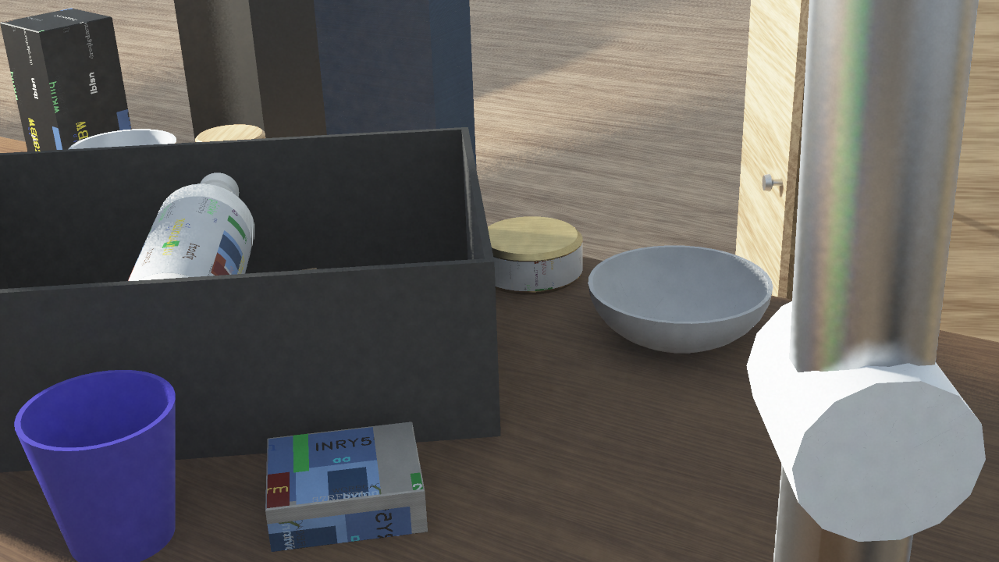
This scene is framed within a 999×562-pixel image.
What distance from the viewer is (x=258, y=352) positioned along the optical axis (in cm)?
68.7

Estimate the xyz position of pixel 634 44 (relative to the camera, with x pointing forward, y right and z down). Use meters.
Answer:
(4.450, 0.520, -0.907)

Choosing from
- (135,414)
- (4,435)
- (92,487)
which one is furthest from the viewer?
(4,435)

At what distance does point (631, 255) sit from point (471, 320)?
22.4 centimetres

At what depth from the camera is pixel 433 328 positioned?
2.263 feet

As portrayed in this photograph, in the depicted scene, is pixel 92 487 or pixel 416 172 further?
pixel 416 172

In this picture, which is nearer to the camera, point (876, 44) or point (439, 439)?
point (876, 44)

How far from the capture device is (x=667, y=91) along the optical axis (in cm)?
385.9

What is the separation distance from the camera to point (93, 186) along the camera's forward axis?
899mm

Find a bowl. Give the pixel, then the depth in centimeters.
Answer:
(680, 297), 87.6 centimeters

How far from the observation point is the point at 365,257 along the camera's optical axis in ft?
3.094

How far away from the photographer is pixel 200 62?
3.199 m

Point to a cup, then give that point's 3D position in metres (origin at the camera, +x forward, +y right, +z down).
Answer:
(110,478), at (0.589, -0.198, 0.101)

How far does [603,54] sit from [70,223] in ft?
11.786

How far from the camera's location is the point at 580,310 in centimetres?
88.1

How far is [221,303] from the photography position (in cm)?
67.1

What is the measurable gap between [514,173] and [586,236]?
0.482 metres

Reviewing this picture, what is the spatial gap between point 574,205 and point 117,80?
197.6cm

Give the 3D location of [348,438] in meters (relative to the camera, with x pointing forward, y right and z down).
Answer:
(0.676, -0.088, 0.092)
